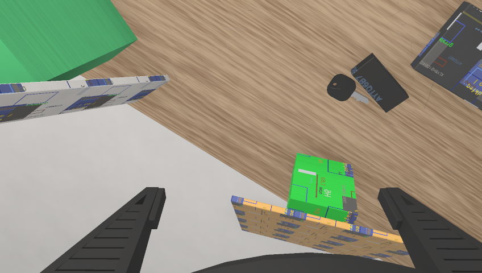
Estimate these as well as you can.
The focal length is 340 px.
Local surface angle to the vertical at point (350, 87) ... 90°
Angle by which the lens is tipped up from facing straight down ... 31°
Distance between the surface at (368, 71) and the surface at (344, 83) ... 3 cm
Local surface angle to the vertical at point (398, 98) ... 90°
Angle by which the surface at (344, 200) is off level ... 90°
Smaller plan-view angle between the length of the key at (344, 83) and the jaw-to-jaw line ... 26°
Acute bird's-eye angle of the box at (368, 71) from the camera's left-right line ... 44°
